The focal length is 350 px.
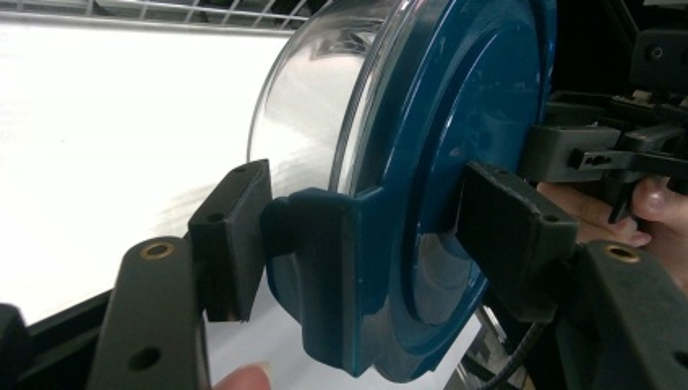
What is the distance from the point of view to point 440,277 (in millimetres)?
123

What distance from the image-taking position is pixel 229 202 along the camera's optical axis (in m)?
0.081

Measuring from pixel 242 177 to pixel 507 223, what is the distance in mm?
68

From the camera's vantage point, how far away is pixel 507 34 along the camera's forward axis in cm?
10.4

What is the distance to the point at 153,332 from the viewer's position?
0.177 feet

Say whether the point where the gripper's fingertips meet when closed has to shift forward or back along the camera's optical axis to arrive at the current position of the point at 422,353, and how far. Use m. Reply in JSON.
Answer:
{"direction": "forward", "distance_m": 0.022}

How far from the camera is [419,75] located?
0.079 meters

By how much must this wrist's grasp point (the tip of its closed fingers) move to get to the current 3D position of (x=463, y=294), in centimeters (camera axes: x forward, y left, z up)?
(4.9, -4.8, -4.9)

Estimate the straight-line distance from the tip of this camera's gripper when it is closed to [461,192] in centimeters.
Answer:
3.2

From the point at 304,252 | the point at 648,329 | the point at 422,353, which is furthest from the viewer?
the point at 422,353

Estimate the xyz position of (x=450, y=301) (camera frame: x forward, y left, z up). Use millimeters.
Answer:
(142, -43, -43)

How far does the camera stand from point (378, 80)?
0.083m

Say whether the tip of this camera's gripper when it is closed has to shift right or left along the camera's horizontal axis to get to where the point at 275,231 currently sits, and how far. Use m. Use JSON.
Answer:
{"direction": "left", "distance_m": 0.023}

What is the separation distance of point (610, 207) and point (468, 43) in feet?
0.550

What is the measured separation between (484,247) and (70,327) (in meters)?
0.095

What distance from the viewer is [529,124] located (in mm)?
162

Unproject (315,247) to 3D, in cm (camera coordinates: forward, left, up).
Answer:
(8.0, 0.7, -1.2)

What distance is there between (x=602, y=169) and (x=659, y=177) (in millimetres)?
45

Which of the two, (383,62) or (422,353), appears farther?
(422,353)

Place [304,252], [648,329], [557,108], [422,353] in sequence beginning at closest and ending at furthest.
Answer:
[648,329] < [304,252] < [422,353] < [557,108]

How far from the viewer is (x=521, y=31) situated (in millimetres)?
118

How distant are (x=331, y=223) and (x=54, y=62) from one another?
0.181m

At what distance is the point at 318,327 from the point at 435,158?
2.03 inches

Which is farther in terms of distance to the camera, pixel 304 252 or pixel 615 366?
pixel 304 252

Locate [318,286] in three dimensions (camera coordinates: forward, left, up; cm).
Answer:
(8.4, 0.6, -2.2)

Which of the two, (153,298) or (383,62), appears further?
(383,62)

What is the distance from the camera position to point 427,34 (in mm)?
79
